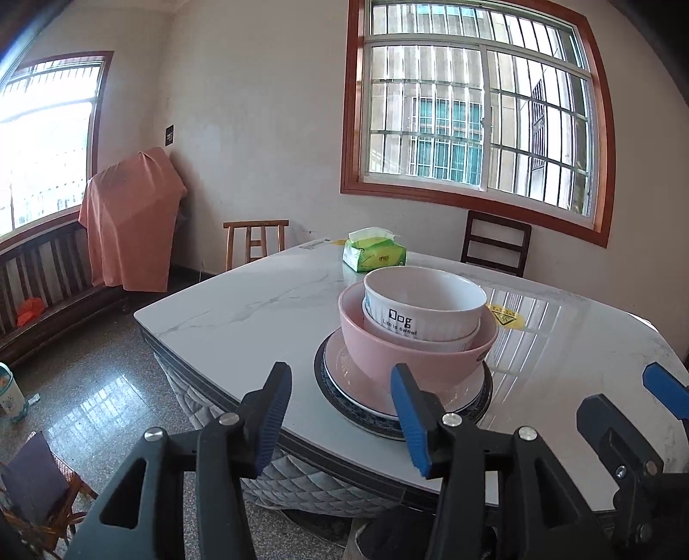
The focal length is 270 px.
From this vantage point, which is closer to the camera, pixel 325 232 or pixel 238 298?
pixel 238 298

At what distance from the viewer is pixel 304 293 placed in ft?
1.669

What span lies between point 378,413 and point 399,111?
1641mm

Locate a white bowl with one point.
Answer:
(431, 310)

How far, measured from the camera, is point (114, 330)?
1443mm

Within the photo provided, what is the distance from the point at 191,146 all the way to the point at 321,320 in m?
2.301

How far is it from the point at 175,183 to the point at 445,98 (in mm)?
2119

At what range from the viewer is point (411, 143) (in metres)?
1.322

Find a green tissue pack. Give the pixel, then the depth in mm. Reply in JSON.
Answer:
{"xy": [373, 254], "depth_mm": 611}

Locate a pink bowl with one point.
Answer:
(414, 358)

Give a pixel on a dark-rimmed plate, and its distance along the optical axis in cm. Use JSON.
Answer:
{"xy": [388, 424], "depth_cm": 20.0}

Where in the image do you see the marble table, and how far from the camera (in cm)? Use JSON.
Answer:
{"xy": [241, 319], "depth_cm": 40.6}

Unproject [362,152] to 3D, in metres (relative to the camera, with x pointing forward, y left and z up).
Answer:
(1.390, -0.133, 0.861)

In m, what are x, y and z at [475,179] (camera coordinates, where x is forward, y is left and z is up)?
(1.233, -0.761, 0.664)

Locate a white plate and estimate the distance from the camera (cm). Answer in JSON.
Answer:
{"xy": [340, 366], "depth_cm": 25.4}

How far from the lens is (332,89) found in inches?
46.67

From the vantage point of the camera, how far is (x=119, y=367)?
113.6 centimetres

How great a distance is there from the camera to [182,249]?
223.8cm

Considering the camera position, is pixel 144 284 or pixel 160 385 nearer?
pixel 160 385

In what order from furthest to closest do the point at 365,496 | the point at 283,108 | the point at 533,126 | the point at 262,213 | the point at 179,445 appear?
1. the point at 262,213
2. the point at 283,108
3. the point at 533,126
4. the point at 365,496
5. the point at 179,445

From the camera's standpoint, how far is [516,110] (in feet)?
3.120

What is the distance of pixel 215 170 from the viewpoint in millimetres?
1742

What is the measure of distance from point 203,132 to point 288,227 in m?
1.220
